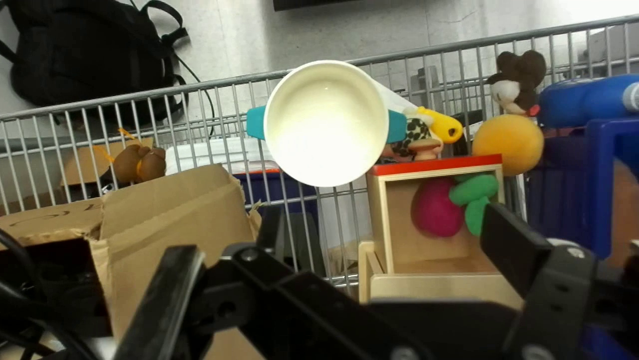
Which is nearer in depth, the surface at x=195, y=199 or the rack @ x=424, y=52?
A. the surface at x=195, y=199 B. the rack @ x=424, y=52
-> A. the surface at x=195, y=199
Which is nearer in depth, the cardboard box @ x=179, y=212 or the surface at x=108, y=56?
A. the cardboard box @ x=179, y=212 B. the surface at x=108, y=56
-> A. the cardboard box @ x=179, y=212
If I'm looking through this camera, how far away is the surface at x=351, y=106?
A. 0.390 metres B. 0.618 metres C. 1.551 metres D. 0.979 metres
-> A. 0.390 metres
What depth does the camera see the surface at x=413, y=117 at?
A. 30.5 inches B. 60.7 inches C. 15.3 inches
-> C. 15.3 inches
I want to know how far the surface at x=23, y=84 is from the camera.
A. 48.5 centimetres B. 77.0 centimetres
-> B. 77.0 centimetres
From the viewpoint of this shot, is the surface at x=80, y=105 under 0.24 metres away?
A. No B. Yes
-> A. No
